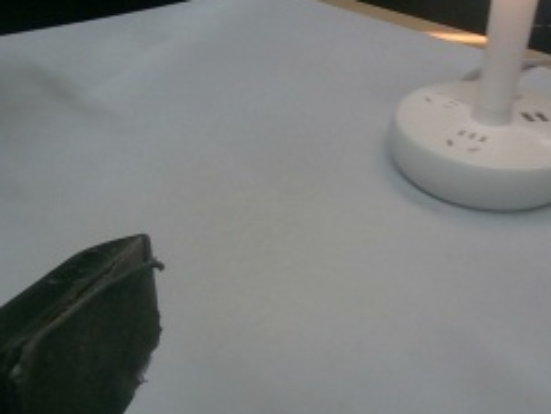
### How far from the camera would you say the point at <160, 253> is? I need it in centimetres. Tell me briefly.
From the lens, the point at <160, 253> is about 24.8 centimetres away.

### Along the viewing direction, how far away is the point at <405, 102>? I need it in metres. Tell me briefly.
The point at <405, 102> has a depth from the camera of 0.302 metres.

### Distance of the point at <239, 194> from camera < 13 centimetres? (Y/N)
N

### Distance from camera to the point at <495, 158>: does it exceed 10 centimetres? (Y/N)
Y

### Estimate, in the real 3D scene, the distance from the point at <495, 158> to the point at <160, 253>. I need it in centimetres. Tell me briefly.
The straight-line distance between the point at <495, 158> and the point at <160, 253> is 17.6 centimetres.

